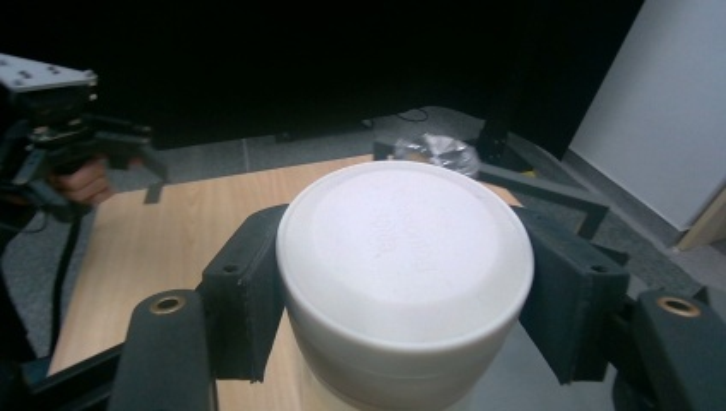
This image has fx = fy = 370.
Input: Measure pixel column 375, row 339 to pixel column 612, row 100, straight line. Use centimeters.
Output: approx. 200 cm
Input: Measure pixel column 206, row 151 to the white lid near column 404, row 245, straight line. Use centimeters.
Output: approx. 188 cm
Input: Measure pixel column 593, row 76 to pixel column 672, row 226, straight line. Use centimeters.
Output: approx. 72 cm
